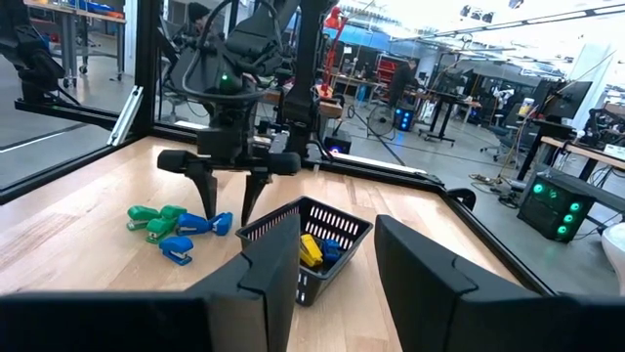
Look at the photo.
how far do I still have to push forward to be even with the black slatted basket at (326, 223)

That'd be 30.2 cm.

